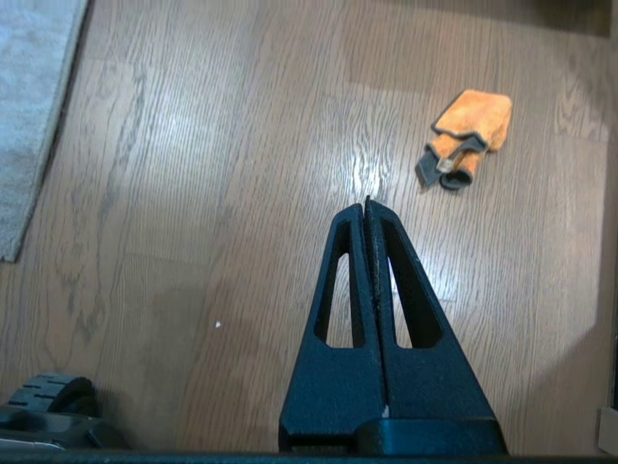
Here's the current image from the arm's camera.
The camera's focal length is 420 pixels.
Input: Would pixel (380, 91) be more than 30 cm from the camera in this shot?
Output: yes
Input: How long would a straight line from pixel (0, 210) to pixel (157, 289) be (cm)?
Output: It's about 25.3 cm.
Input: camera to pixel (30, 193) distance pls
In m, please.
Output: About 0.633 m.
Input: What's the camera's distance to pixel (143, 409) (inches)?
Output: 23.5 in or so.
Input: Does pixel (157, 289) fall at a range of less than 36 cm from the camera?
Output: no
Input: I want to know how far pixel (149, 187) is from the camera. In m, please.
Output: About 0.642 m from the camera.
